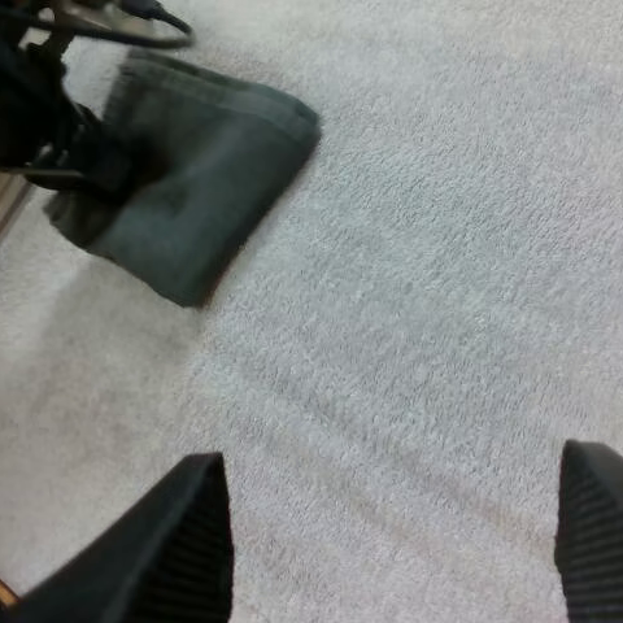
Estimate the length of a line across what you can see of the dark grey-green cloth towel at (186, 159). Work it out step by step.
Physical span ≈ 15.2 cm
Edges: (123, 266), (234, 80)
Span in the image = √((234 − 123)² + (266 − 80)²) = 217 px
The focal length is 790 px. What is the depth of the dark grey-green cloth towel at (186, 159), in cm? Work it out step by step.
Depth = focal length × physical span / span in the image = 790 × 15.2 / 217 = 55.3 cm
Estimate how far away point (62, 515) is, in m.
0.487
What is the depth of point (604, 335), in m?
0.385
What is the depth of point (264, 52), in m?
0.595
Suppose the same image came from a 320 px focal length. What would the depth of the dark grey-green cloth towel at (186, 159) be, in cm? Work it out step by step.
Depth = focal length × physical span / span in the image = 320 × 15.2 / 217 = 22.4 cm
